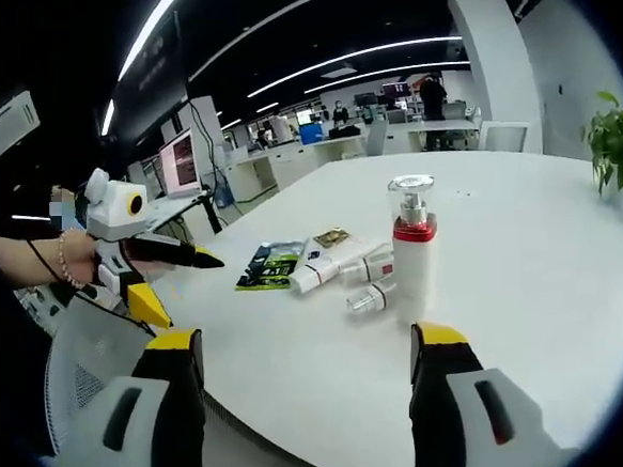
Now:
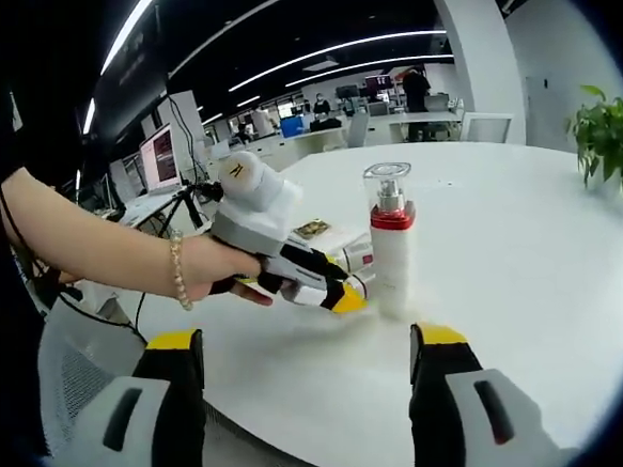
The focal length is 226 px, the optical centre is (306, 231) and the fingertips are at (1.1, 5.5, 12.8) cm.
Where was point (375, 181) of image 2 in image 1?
[399, 193]
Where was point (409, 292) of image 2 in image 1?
[428, 302]
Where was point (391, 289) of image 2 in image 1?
[410, 299]
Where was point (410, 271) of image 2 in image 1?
[431, 283]
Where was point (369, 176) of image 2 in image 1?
[393, 189]
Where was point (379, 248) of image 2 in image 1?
[401, 259]
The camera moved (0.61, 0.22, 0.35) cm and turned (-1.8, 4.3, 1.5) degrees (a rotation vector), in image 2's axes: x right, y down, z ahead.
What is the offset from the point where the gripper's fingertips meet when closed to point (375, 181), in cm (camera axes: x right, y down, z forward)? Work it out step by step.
In image 1: (399, 193)
Lens distortion: small
Corrected for the turn = (399, 193) rotated by (1.8, -4.3, -1.5) degrees = (379, 185)
Shift in x = 379 − 375 = 4 px, too small to triangulate
Depth ≈ 17.5 cm
Right of the camera ≈ 5.6 cm
Down from the camera ≈ -4.1 cm
Offset = (right, down, depth) − fingertips = (5.6, -4.1, 17.5) − (1.1, 5.5, 12.8) = (4.5, -9.6, 4.7) cm
Is that point where the fingertips would close? no
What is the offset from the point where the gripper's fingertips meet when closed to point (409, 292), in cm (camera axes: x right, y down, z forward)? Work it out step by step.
In image 1: (428, 302)
Lens distortion: too large to triangulate
Depth ≈ 21.5 cm
Right of the camera ≈ 10.9 cm
Down from the camera ≈ 6.4 cm
Offset = (right, down, depth) − fingertips = (10.9, 6.4, 21.5) − (1.1, 5.5, 12.8) = (9.8, 0.9, 8.7) cm
Is that point where the fingertips would close? no
